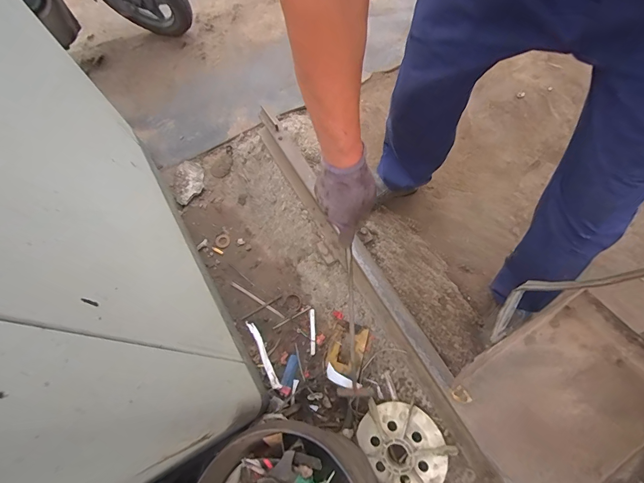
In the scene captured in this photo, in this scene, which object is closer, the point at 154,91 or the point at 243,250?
the point at 243,250

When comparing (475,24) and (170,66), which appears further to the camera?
(170,66)

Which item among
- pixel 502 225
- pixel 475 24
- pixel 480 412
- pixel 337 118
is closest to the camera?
pixel 337 118

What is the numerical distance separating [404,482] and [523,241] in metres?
0.597

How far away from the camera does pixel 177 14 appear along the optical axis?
1279 mm

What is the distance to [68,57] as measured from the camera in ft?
3.612

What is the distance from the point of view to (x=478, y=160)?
3.798ft

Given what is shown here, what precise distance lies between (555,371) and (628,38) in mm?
537

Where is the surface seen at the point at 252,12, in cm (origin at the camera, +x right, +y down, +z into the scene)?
(-28.1, -92.1, 142.0)

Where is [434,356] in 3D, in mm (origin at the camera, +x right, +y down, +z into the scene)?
(252, 258, 793)

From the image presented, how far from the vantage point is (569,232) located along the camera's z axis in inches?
25.79

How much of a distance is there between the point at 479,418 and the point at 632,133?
0.501 meters

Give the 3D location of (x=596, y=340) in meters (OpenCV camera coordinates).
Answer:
(0.518, 0.186, 0.664)

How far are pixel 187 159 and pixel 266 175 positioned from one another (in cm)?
29.9

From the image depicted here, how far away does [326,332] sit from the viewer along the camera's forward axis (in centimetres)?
94.6

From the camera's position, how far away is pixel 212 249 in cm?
108.2

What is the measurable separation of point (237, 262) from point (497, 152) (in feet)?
2.996

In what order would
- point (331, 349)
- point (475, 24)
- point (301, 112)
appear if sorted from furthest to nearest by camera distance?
point (301, 112) > point (331, 349) > point (475, 24)

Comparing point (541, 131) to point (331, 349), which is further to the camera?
point (541, 131)

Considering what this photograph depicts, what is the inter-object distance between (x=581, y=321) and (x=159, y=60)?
1566 millimetres

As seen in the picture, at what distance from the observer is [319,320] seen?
97.3 cm

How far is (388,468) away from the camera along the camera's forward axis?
0.799 meters

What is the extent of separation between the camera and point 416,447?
79.1cm
